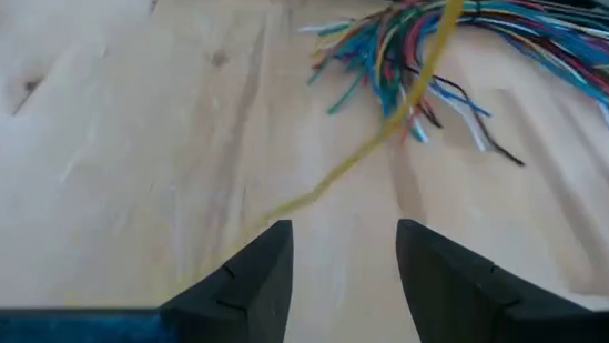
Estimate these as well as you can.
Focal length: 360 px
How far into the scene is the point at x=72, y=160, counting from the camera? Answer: About 19 centimetres from the camera.
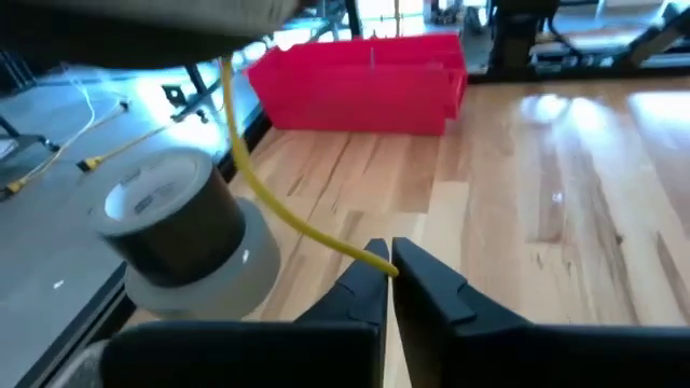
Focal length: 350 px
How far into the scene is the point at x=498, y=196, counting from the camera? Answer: About 37 centimetres from the camera.
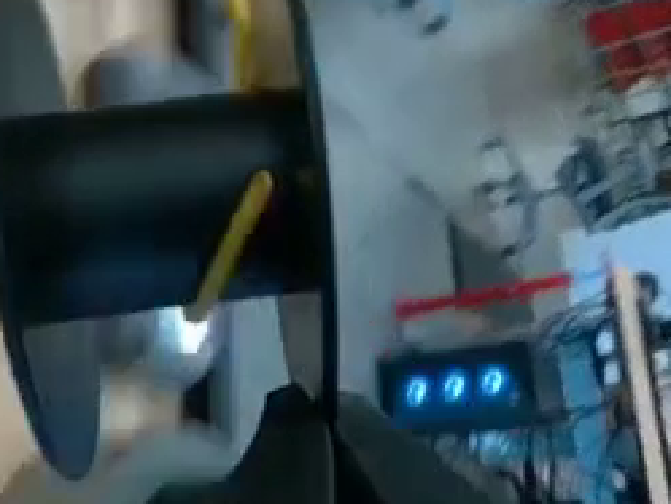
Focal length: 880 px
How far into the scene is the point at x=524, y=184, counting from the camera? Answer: About 468 centimetres from the camera.
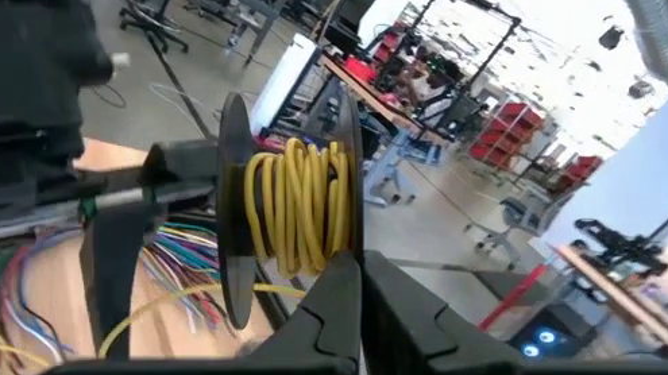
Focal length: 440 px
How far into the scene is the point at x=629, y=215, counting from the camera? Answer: About 393 centimetres from the camera.
